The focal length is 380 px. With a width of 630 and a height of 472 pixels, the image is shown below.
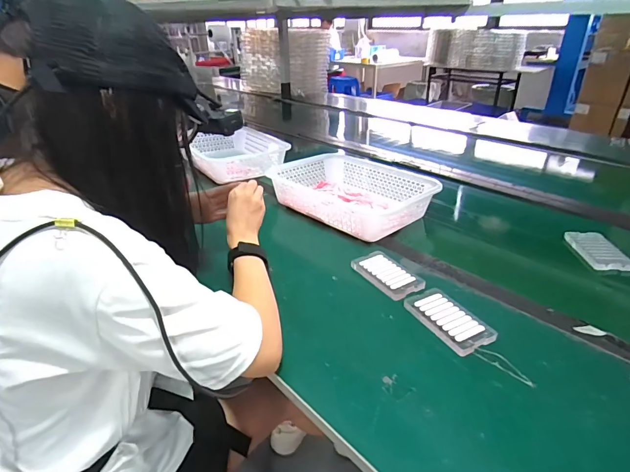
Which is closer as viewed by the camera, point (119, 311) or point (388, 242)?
point (119, 311)

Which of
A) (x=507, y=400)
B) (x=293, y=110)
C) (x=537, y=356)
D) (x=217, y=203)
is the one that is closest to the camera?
(x=507, y=400)

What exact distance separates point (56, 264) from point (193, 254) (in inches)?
7.53

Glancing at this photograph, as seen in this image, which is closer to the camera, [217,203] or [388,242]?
[217,203]

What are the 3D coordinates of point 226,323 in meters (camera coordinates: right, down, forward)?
(-0.101, 0.100, 0.440)

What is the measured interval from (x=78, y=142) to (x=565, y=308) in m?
1.624

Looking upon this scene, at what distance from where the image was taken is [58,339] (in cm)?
41.8

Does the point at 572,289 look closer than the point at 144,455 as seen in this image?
No

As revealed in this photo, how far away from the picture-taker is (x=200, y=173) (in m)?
1.127

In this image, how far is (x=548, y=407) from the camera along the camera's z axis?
0.462m

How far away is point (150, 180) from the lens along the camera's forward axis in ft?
1.592

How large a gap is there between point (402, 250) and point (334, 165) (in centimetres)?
38.5

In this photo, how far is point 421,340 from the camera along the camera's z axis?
0.547 metres

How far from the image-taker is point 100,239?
390 millimetres

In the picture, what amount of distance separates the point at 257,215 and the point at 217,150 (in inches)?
34.60

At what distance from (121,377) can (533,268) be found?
1.512 metres

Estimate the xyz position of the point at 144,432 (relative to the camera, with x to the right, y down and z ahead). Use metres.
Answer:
(-0.256, 0.295, 0.578)

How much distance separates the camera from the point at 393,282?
653mm

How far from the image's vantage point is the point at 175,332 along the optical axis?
1.359ft

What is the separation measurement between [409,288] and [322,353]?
200 millimetres

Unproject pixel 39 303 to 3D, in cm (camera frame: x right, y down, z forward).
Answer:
(-28.5, 7.0, 39.9)

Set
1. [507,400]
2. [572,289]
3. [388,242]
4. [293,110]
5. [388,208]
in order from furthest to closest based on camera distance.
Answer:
[293,110] → [572,289] → [388,208] → [388,242] → [507,400]

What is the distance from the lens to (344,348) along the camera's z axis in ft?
1.773
